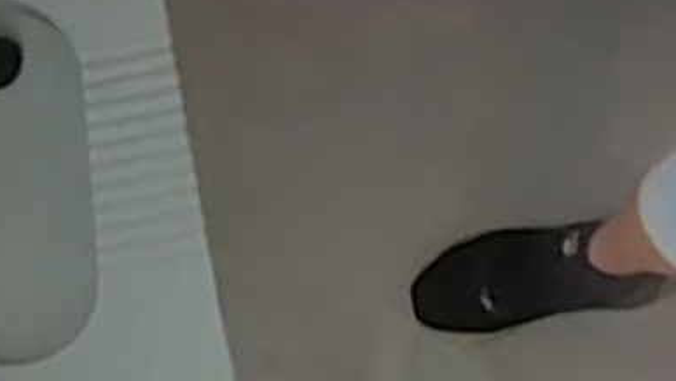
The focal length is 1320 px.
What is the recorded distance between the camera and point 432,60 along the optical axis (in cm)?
150.3

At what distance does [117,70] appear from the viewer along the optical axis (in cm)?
150.4

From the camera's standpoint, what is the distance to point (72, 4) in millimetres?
1500

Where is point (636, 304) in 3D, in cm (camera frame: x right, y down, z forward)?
(31.4, 12.3, 144.9)

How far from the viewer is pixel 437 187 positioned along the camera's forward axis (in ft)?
4.939

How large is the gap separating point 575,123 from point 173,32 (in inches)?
18.02

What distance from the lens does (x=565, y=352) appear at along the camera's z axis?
1.468m

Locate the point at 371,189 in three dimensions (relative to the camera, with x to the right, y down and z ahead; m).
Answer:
(0.036, -0.001, 1.504)

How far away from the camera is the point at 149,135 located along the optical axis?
4.906 feet

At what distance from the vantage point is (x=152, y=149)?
4.896 ft

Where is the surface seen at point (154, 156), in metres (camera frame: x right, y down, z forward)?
(-0.207, -0.039, 1.491)

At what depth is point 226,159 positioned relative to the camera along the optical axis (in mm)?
1497

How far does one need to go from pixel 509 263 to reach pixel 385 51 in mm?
272

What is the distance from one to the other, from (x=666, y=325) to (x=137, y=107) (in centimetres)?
62.4

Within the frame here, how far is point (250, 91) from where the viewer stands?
150.5 cm
